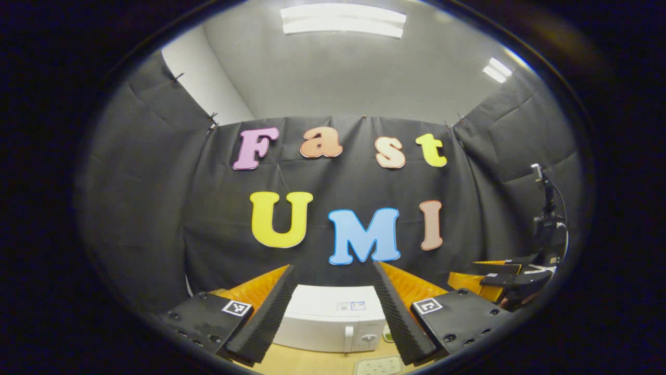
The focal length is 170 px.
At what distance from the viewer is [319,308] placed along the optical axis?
1.345ft

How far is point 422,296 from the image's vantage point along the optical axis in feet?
0.254

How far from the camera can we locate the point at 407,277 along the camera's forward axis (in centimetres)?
10.7

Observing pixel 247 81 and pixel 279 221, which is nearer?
pixel 279 221

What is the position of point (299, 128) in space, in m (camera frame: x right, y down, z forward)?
(-0.243, -0.506, 1.103)

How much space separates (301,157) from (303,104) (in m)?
2.120

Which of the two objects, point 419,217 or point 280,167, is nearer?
point 419,217

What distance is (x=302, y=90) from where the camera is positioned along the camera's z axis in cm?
222.0

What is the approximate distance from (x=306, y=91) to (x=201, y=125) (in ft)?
6.239

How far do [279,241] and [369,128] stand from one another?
99.6 centimetres

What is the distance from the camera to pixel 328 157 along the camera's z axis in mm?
983

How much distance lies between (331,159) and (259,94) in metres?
2.449

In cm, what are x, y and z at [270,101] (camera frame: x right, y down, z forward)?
(-111.0, -178.5, 241.7)

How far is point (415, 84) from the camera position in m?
1.840

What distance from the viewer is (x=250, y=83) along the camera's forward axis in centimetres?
197.1

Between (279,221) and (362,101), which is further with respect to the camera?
(362,101)

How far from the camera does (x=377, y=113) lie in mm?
2586
